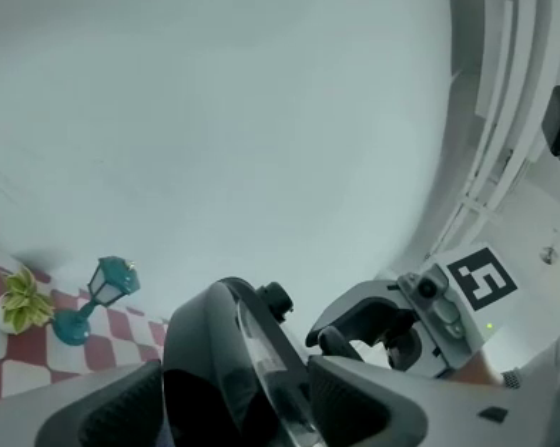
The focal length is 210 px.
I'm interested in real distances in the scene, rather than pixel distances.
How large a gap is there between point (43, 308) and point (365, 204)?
1.146m

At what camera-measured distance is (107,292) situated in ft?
0.772

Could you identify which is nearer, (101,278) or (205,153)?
(101,278)

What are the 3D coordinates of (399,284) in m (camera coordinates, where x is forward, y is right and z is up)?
(0.207, 0.124, -0.057)

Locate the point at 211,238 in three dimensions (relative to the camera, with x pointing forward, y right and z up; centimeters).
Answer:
(53.1, -17.4, -3.6)

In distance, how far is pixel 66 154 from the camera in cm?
23.8

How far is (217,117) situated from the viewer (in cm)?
39.5

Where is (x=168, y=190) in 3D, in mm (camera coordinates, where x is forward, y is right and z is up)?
(395, -219, 73)

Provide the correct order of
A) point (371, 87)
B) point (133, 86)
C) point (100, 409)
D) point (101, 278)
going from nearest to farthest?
point (100, 409)
point (101, 278)
point (133, 86)
point (371, 87)

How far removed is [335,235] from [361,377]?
0.946 meters

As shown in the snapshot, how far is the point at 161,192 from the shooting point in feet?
1.274

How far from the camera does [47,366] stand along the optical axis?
14.7cm

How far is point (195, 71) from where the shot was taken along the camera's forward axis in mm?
327

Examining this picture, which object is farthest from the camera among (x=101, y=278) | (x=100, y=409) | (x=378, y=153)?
(x=378, y=153)

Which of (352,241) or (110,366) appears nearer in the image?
(110,366)

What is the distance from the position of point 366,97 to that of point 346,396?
799 mm

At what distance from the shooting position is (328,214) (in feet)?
2.798

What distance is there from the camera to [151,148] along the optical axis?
0.338 metres

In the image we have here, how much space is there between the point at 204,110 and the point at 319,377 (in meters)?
0.434

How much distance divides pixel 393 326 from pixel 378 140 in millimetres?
808

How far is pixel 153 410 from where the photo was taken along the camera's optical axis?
0.071m

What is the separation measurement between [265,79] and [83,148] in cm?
37.2

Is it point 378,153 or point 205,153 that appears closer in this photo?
point 205,153
